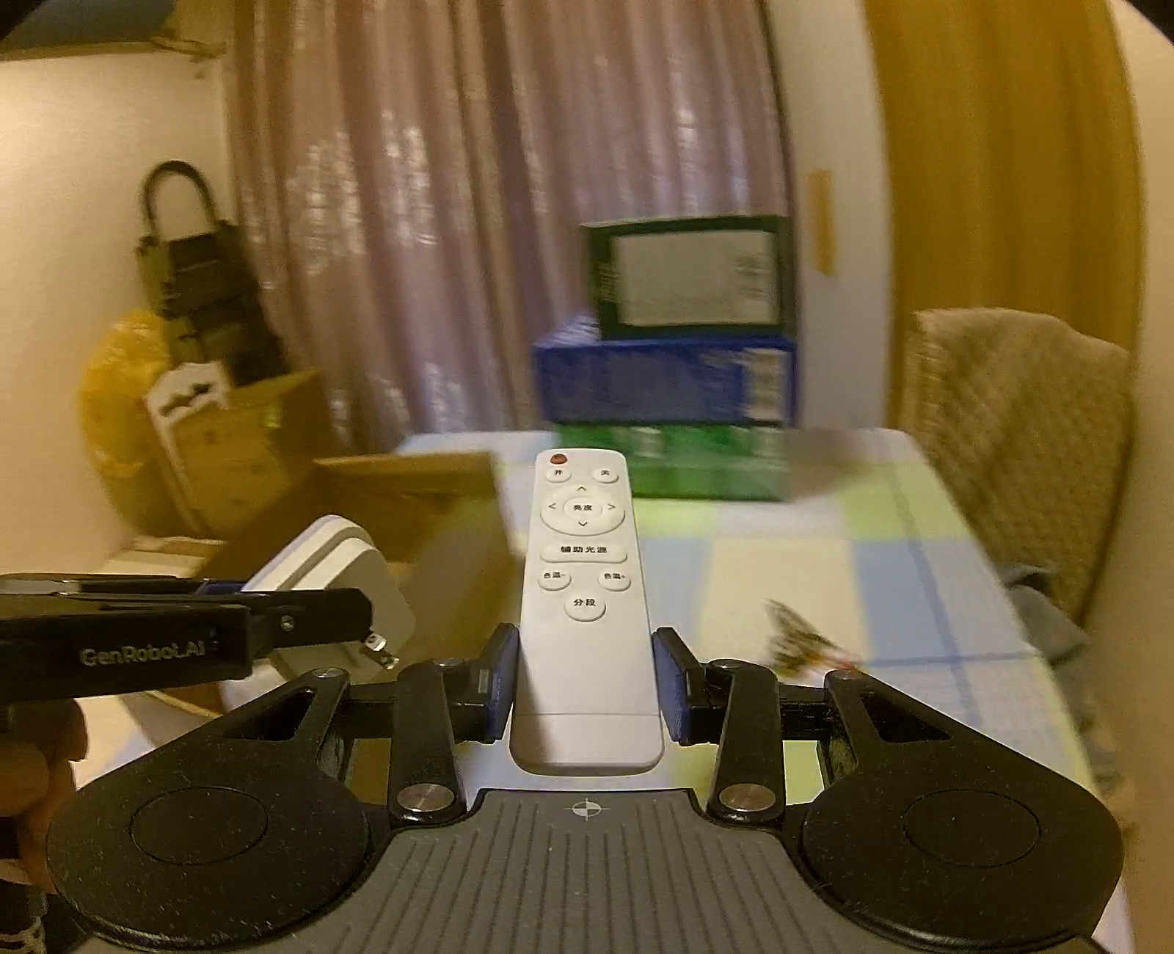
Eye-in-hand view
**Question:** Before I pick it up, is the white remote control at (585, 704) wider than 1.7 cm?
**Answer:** Yes.

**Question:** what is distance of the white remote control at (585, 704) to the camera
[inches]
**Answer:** Depth: 4.8 in.

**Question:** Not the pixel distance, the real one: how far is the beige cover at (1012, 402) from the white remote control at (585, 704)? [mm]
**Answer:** My estimate is 790 mm.

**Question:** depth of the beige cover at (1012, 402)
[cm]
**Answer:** Depth: 59.4 cm.

